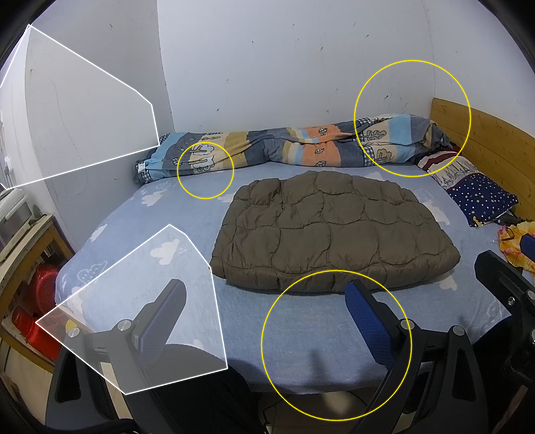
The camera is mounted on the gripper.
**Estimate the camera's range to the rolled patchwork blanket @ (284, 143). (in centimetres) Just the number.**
89.1

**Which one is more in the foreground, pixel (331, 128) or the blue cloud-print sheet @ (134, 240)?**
blue cloud-print sheet @ (134, 240)

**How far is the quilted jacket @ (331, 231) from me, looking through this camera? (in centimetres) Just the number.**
37.5

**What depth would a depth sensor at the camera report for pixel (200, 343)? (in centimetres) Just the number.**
31.3

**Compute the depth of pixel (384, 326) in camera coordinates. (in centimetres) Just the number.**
6.7

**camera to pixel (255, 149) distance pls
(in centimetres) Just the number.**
91.0

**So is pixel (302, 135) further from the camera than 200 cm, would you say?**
no

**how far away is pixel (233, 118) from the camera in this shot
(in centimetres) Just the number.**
125.6

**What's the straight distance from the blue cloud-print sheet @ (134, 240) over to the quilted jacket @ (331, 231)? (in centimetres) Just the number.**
58.3

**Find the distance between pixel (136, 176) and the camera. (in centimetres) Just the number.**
94.1

